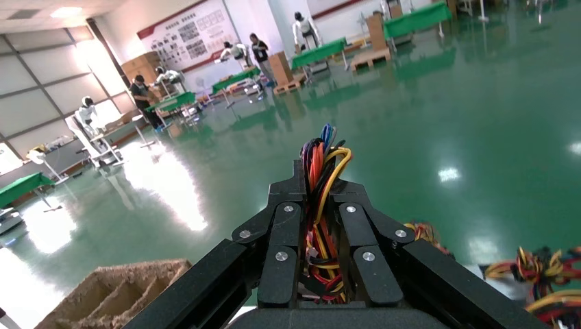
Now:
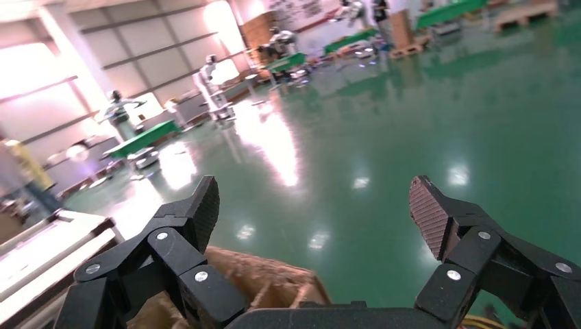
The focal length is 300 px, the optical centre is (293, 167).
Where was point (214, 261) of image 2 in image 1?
[109, 278]
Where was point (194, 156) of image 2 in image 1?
[74, 210]
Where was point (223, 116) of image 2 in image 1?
[107, 162]
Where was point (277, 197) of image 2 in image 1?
[176, 235]
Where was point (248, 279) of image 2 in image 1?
[139, 281]
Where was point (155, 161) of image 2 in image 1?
[18, 223]
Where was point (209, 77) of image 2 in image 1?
[88, 121]
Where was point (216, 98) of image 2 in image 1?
[97, 143]
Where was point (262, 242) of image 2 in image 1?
hidden
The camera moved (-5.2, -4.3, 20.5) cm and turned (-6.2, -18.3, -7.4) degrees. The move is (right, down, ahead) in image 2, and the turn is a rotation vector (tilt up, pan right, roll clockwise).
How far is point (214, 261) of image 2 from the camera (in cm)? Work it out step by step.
Match in image 1: (109, 278)
Lens distortion: small
Corrected for the turn = (109, 278) rotated by (6.2, 18.3, 7.4) degrees = (217, 216)
Parallax in y = 216 - 261 = -45 px
Pixels from centre = 216 - 167 = 49 px
Depth = (focal length * move down - pixels from centre * move ahead) / parallax = (300 * (-4.3) - 49 * 20.5) / (-45) = (-1290 - 1004.5) / (-45) = -2294.5 / (-45) = 51.0 cm
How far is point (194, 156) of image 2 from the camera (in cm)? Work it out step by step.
Match in image 1: (74, 210)
Lens distortion: small
Corrected for the turn = (74, 210) rotated by (6.2, 18.3, 7.4) degrees = (196, 155)
Parallax in x = 196 - 194 = 2 px, too small to triangulate
Depth: about 523.4 cm
